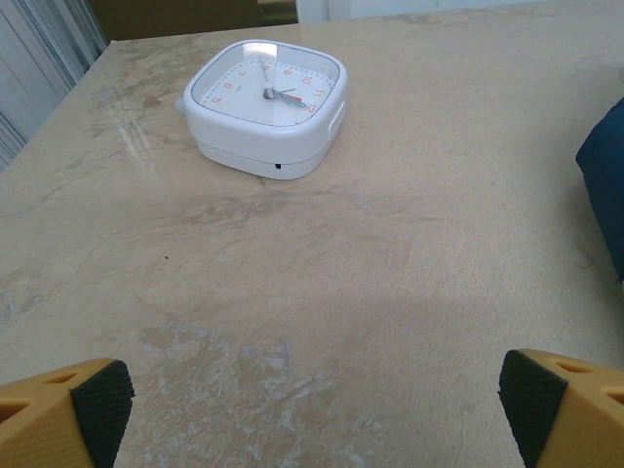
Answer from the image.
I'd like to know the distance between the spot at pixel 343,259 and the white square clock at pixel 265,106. Roughly 110 mm.
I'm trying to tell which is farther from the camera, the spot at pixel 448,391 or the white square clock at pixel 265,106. The white square clock at pixel 265,106 sits farther back.
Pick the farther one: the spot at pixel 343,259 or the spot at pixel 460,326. I think the spot at pixel 343,259.
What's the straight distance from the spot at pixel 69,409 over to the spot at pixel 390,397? Around 117 mm.
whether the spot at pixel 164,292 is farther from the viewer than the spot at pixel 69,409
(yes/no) Yes.
